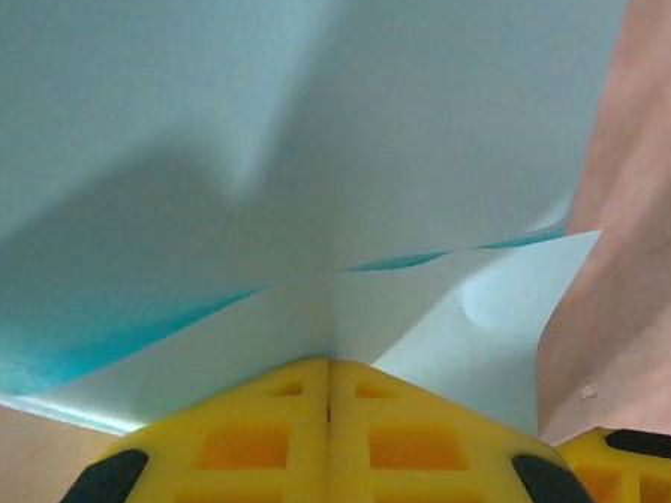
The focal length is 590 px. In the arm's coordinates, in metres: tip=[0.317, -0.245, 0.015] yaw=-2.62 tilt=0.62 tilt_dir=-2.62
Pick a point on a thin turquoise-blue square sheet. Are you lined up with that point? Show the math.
Thin turquoise-blue square sheet: pixel (189, 62)
Going straight down, the gripper lands at: (323, 384)
Error right in the image: about -0.017 m
Error up in the image: about 0.056 m
Image right, in the arm's axes = (cos(yaw), sin(yaw)) = (cos(-2.62), sin(-2.62)) = (-0.867, -0.498)
Image up, in the arm's axes = (-sin(yaw), cos(yaw)) = (0.498, -0.867)
Move = error right * image right + error up * image up = -0.017 * (-0.867, -0.498) + 0.056 * (0.498, -0.867) = (0.043, -0.040) m
New position = tip + move = (0.317, -0.245) + (0.043, -0.040) = (0.360, -0.285) m
Length of the move = sqrt(0.043^2 + (-0.040)^2) = 0.059 m
Lined up (within 0.02 m)? 0.059 >= 0.02, so no
